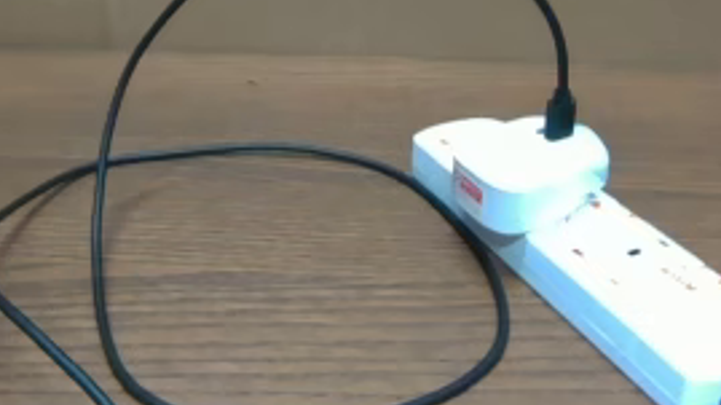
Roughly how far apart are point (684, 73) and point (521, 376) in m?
0.343

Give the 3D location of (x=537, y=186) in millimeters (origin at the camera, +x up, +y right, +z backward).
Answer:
(8, 78, -395)

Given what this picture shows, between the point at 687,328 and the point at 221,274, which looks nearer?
the point at 687,328

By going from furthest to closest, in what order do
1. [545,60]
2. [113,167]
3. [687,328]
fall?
[545,60], [113,167], [687,328]

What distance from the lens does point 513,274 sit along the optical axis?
16.70 inches

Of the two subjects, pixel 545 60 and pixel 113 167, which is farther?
pixel 545 60

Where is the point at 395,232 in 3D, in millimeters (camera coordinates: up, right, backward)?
(-14, 17, -450)

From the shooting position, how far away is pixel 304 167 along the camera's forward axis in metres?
0.500

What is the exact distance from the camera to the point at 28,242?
1.404 ft

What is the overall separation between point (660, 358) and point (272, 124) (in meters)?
0.275

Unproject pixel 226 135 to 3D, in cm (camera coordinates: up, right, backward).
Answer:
(4.1, -8.2, -52.6)

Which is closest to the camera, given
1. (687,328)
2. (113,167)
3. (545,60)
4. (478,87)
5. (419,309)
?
(687,328)

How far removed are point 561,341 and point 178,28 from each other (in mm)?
369

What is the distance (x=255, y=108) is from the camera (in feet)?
1.820

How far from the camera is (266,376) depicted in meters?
0.362

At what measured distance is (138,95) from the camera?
0.568m

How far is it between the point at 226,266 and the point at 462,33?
28.6 centimetres

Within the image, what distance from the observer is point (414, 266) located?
427 mm

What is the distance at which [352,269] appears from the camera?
42.3 cm

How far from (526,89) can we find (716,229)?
17.6 centimetres

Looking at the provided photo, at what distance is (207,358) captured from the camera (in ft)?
1.210

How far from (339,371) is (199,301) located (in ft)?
0.245

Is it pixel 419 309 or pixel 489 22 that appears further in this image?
pixel 489 22
